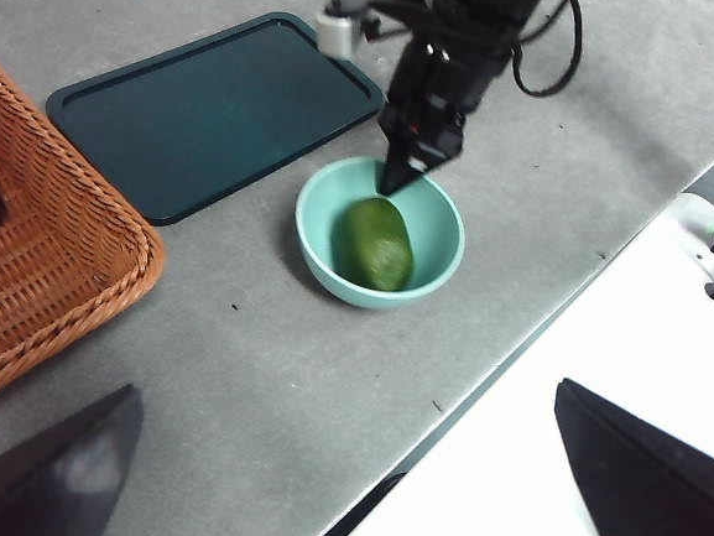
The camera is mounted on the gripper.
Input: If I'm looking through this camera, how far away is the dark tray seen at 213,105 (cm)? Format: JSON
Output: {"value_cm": 50.7}
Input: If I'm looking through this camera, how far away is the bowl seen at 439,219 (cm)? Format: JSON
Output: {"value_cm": 43.1}
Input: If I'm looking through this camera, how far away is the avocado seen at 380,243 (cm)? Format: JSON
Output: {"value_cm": 39.8}
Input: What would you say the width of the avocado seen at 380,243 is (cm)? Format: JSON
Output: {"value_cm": 5.6}
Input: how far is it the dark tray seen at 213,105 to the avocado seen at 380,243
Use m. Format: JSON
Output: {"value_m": 0.221}
